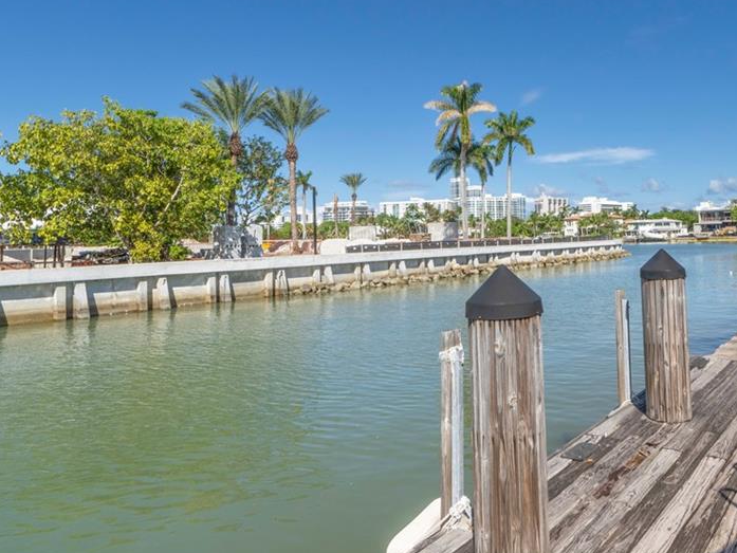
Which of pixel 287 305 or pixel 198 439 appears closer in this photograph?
pixel 198 439

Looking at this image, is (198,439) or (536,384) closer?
(536,384)

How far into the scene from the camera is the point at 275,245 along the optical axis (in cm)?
5013

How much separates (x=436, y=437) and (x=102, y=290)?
1975 centimetres

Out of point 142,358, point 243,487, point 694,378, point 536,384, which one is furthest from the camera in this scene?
point 142,358

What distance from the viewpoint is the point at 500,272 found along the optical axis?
3078 millimetres

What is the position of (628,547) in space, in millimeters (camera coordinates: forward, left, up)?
(3193, -1437, -1437)

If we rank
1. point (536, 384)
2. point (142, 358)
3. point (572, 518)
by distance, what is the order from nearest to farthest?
point (536, 384), point (572, 518), point (142, 358)

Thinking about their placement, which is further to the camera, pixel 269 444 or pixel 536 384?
pixel 269 444

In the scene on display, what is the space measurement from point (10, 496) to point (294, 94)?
3715 cm

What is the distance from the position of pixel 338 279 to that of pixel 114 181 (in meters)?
11.0

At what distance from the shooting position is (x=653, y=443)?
4.50 meters

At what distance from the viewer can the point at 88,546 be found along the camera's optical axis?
6.71 meters

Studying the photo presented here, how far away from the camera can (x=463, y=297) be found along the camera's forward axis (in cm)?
2817

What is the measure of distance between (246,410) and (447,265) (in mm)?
29979

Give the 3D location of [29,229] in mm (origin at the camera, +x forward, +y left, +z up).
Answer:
(28865, 13307, 2363)

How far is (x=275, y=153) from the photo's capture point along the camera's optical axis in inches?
1890

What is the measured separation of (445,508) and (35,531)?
479cm

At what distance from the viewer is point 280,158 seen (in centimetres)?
4718

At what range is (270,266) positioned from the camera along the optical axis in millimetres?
29960

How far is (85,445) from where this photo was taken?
9903mm

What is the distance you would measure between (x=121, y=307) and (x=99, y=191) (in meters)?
6.36

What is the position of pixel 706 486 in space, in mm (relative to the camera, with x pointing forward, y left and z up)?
(3724, -2248, -1371)
